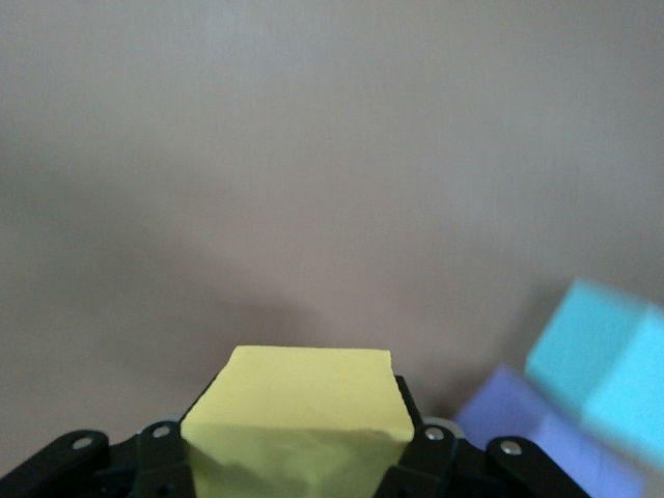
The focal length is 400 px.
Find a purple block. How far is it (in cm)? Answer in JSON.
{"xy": [505, 409], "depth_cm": 21.3}
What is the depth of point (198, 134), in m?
0.223
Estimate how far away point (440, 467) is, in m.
0.096
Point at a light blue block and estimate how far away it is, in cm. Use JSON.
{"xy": [596, 358], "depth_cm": 19.5}
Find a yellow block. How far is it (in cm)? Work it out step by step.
Location: (294, 422)
Opposite edges: (183, 422), (410, 422)
Size in pixels = 410 - 183 = 227 px
Real size ≈ 6.5 cm
Depth = focal length · real size / size in pixels = 400 · 6.5 / 227 = 11.5 cm
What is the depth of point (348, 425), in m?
0.111
